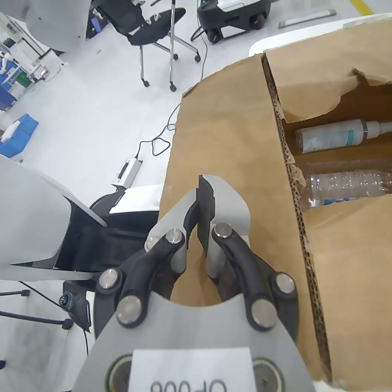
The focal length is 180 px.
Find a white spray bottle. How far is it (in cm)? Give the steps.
Position in the image: (341, 136)
Edge pixels: (344, 120), (348, 146)
Apparent size = sqrt((348 - 344)^2 + (146 - 120)^2) = 26 px
True size ≈ 3.7 cm
Distance = focal length * true size / apparent size = 180 * 3.7 / 26 = 25.6 cm
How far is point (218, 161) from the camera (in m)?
0.165
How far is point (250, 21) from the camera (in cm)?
157.2
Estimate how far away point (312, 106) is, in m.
0.165
